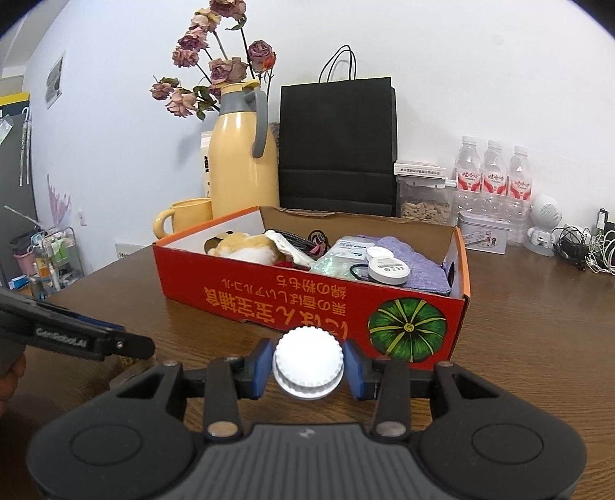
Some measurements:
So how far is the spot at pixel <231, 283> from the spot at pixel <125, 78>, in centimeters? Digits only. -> 120.4
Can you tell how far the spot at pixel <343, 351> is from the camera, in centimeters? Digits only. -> 13.4
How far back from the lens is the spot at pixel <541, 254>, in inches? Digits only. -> 18.7
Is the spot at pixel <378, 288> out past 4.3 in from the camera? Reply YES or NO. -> YES.
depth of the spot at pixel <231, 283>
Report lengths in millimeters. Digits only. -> 259
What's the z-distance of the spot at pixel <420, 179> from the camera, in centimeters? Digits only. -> 47.3
